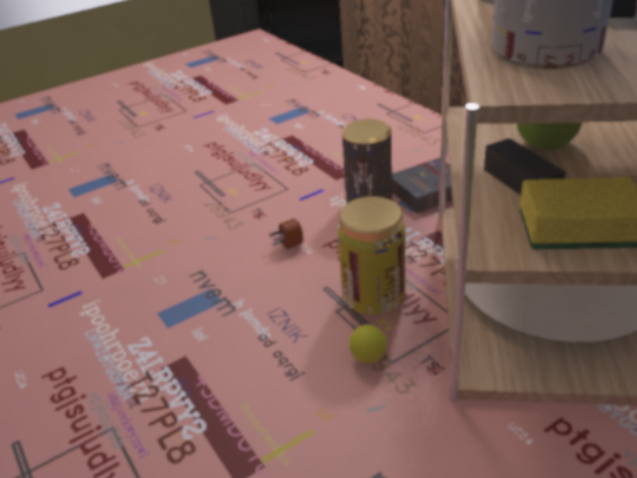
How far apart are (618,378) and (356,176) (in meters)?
0.401

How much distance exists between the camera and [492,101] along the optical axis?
18.23 inches

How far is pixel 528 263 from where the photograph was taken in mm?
547

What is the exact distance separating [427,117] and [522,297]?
19.75 inches

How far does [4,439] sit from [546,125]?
623 mm

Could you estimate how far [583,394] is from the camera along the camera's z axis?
0.618 m

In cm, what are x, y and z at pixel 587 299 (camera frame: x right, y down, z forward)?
(29.5, 6.6, 71.5)

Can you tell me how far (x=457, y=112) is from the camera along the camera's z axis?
2.572 feet

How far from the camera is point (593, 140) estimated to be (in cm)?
70.5

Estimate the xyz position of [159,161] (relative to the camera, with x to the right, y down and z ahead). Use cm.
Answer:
(-26.3, -12.9, 108.7)

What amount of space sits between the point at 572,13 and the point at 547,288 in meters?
0.351

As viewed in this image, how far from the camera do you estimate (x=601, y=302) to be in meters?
0.710

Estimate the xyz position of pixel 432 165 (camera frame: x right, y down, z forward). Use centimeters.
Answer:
(16.7, -10.7, 95.6)

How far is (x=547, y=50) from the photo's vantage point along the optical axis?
19.20 inches

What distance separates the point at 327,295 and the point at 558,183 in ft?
1.013

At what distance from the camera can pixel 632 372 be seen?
635mm

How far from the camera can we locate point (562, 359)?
654 millimetres
